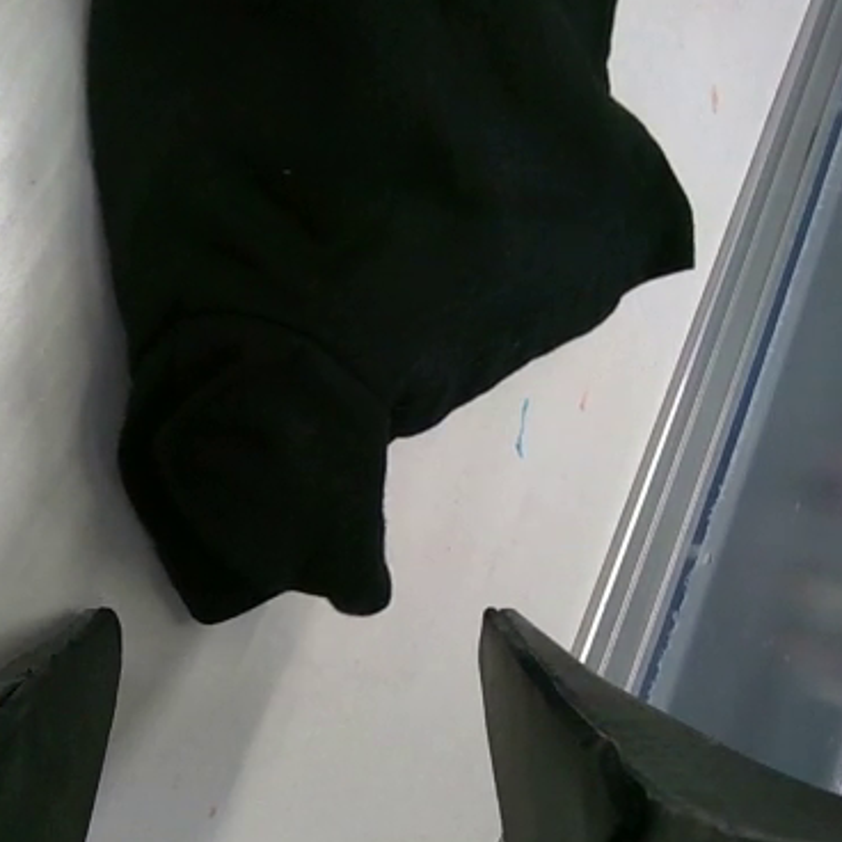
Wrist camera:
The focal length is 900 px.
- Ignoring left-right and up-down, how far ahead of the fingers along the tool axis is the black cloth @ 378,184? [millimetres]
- 40 mm.
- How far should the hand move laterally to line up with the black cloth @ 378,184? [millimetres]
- 13 mm right, approximately.
